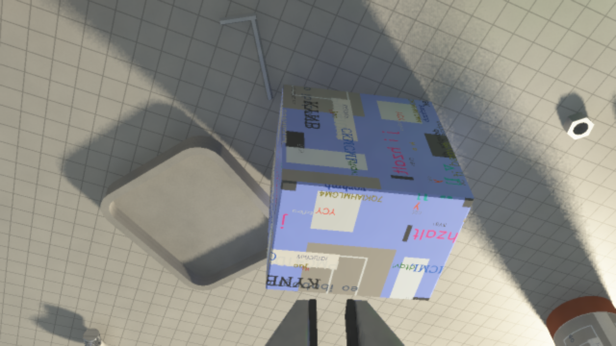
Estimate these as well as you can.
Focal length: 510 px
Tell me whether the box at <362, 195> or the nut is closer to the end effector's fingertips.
the box

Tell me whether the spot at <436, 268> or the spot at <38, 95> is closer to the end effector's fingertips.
the spot at <436, 268>

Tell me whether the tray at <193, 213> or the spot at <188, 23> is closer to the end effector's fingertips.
the spot at <188, 23>

